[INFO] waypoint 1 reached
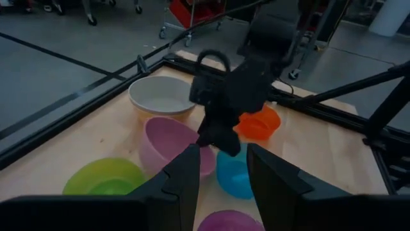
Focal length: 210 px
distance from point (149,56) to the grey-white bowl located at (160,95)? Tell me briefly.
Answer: About 82.9 inches.
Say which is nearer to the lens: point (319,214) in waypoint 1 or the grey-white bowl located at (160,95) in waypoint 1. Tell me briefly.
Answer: Point (319,214) in waypoint 1 is nearer the lens.
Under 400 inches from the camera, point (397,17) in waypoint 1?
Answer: yes
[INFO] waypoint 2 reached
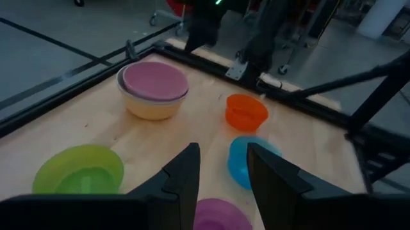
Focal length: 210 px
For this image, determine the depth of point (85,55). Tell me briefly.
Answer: The depth is 77.7 inches.
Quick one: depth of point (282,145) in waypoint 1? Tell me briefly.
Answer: 21.1 inches or so.
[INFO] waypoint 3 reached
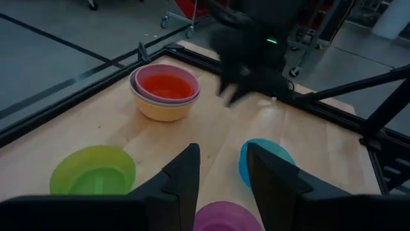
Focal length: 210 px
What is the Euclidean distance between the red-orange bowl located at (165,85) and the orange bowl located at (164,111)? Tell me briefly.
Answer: Around 4.3 inches, point to point.
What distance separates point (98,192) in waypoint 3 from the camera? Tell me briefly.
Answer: Close to 13.3 inches.
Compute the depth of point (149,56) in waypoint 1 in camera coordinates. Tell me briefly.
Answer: 97.5 inches or so.
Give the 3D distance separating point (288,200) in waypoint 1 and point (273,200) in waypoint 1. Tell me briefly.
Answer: That's roughly 0.4 inches.
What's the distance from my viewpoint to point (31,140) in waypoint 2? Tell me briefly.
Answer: Close to 14.8 inches.
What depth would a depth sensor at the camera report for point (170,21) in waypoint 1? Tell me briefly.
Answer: Around 120.6 inches.
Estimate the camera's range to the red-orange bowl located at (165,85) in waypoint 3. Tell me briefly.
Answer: Roughly 21.4 inches from the viewpoint.
